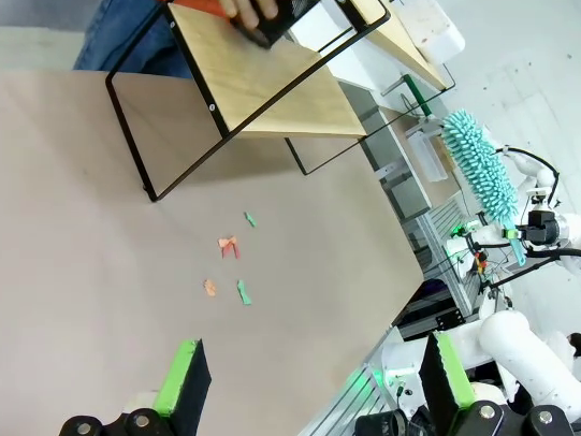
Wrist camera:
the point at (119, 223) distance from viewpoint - 43.1 centimeters.
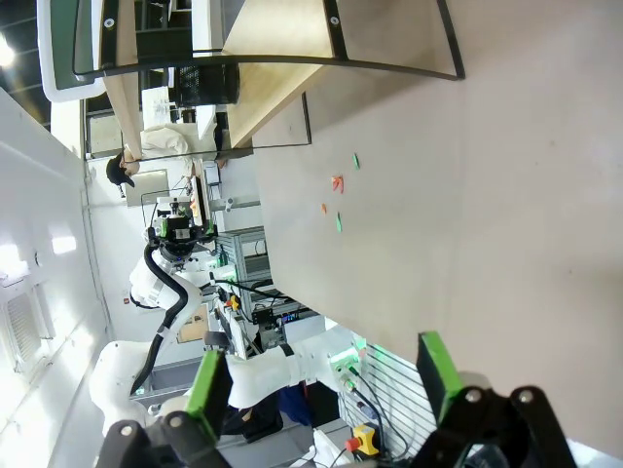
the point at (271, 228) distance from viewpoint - 103.0 centimeters.
